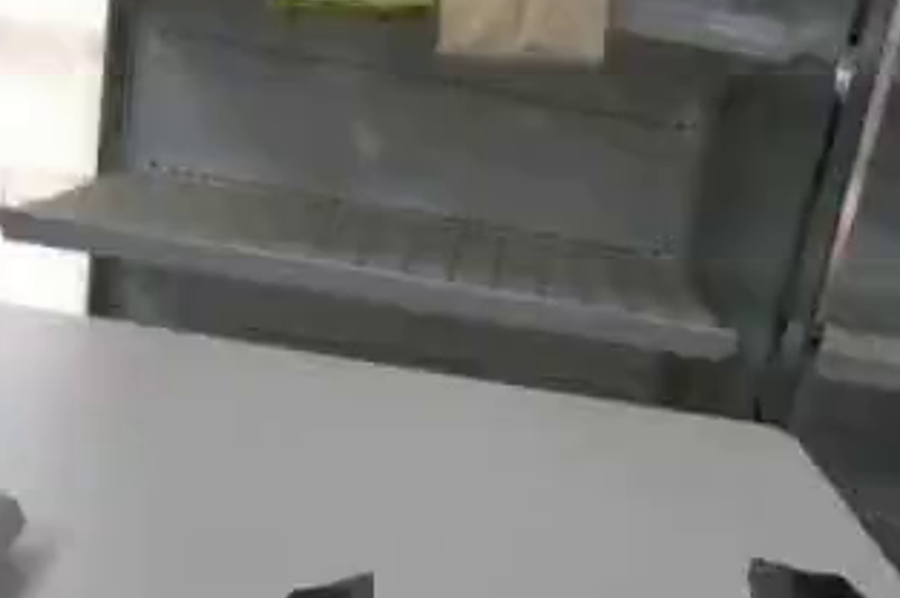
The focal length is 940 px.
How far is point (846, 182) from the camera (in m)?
1.020
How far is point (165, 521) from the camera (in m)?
0.386
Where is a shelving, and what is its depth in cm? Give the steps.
Position in the image: (435, 265)
Endpoints: (47, 200), (705, 309)
Apparent size = sqrt((705 - 47)**2 + (309 - 200)**2) = 667 px
Actual size ~ 85.8 cm
Depth = focal length * actual size / apparent size = 940 * 85.8 / 667 = 120.9 cm
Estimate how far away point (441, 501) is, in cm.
45.2
